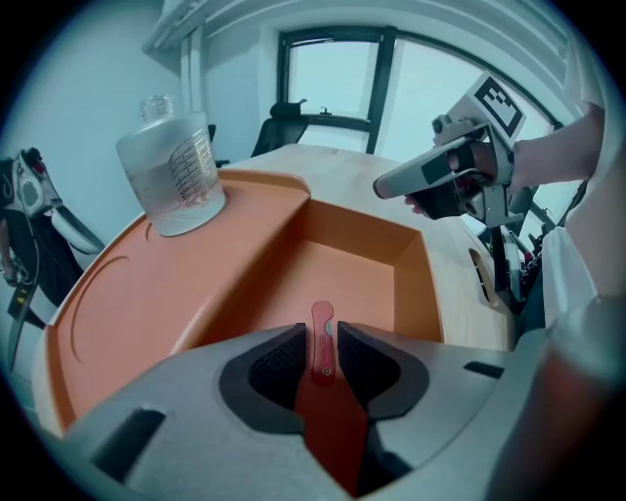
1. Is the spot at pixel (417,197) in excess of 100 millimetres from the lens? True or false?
True
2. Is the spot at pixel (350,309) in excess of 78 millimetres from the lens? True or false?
True
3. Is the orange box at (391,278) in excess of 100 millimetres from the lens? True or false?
True
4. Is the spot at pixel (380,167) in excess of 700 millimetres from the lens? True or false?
False
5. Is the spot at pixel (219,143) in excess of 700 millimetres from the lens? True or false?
True
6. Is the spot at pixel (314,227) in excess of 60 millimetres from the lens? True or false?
True
